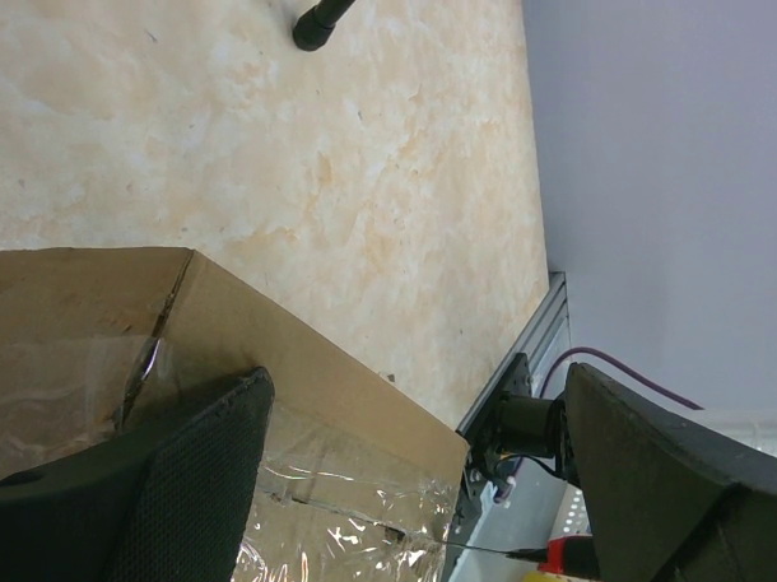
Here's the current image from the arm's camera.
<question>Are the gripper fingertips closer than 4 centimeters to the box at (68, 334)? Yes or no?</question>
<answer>No.</answer>
